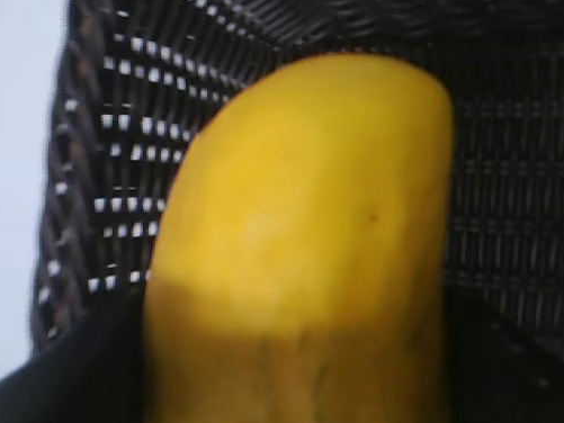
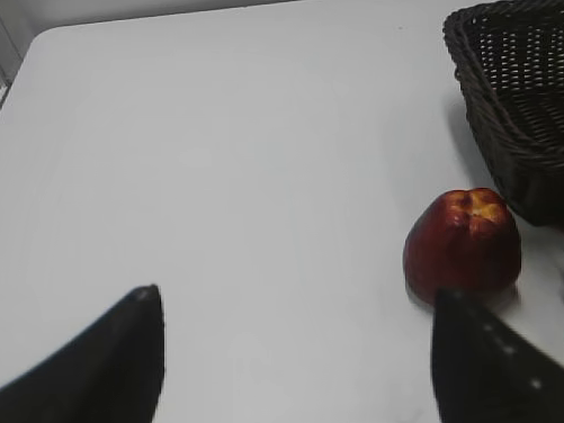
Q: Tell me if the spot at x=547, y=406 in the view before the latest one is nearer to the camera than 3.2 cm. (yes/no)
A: No.
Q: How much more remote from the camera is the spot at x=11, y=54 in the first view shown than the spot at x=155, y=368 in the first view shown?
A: About 19.8 cm.
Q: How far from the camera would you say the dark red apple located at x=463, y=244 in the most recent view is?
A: About 34.8 cm.
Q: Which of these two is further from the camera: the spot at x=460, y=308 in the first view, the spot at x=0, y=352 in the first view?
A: The spot at x=0, y=352 in the first view.
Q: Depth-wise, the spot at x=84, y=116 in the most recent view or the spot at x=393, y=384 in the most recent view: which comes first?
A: The spot at x=393, y=384 in the most recent view.
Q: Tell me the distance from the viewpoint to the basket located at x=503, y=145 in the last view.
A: About 36.8 cm.
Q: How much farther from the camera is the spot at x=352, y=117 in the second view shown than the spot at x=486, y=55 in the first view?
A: 31.2 cm.
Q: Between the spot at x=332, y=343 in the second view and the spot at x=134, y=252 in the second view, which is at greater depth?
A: The spot at x=134, y=252 in the second view.
